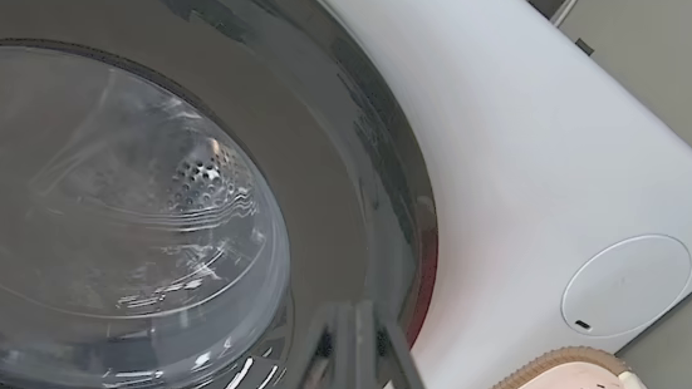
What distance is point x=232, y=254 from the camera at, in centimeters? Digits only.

45.4

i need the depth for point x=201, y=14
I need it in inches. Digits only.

11.4

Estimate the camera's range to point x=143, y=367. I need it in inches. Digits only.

19.5

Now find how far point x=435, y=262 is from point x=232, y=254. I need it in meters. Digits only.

0.155

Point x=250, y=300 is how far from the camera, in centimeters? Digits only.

45.3

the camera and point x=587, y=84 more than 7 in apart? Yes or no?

Yes.

